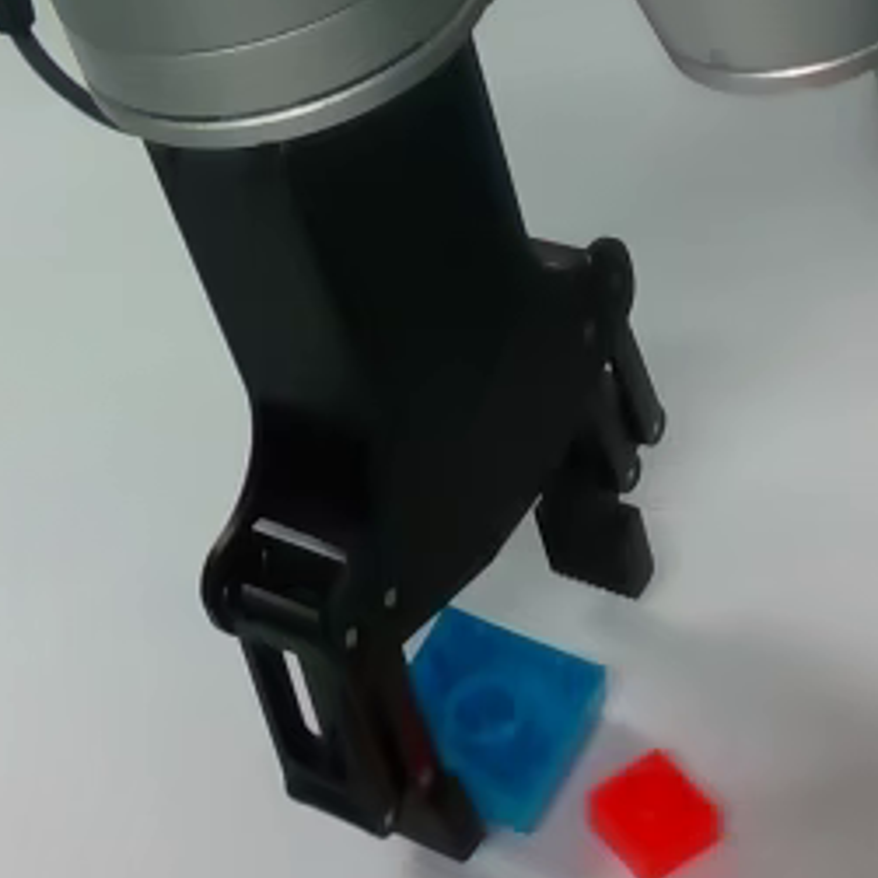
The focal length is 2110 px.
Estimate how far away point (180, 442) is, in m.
0.438
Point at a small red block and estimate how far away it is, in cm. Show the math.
Position in the image: (659, 816)
Edge pixels: (613, 778), (695, 859)
Size in pixels = sqrt((695 - 613)^2 + (859 - 778)^2) = 115 px
Physical size ≈ 1.8 cm
Distance from the camera = focal length * physical size / size in pixels = 2110 * 1.8 / 115 = 33.0 cm
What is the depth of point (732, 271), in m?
0.445
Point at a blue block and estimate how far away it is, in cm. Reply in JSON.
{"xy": [501, 718], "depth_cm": 36.8}
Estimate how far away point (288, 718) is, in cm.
32.5
